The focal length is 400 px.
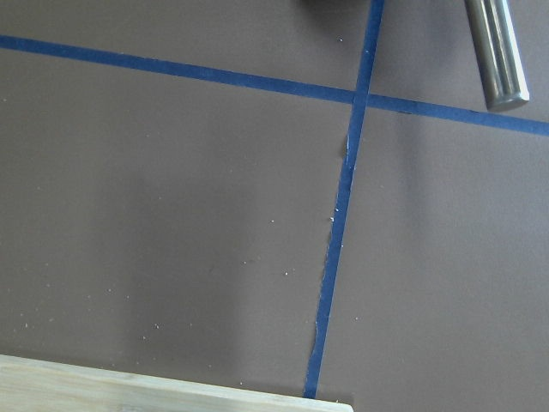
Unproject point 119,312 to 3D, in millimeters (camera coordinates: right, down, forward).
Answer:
(-125, 86, 318)

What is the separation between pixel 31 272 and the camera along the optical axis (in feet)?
1.042

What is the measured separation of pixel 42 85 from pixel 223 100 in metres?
0.143

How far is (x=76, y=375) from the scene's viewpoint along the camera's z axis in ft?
1.006

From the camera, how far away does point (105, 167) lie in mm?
313

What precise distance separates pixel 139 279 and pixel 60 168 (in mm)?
107

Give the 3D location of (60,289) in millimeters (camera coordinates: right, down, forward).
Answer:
(-173, 68, 318)

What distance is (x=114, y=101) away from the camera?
31.1 centimetres

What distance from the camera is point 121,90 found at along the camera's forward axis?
1.018 ft

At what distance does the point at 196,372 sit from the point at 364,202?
7.52 inches

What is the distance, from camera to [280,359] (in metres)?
0.318

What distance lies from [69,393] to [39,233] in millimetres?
127

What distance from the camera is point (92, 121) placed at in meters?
0.312

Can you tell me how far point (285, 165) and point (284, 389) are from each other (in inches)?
7.05

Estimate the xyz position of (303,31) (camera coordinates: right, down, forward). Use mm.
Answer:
(21, -134, 307)

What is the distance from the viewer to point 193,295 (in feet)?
1.040

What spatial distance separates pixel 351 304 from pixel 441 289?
0.072 metres

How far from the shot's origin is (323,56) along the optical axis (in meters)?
0.307
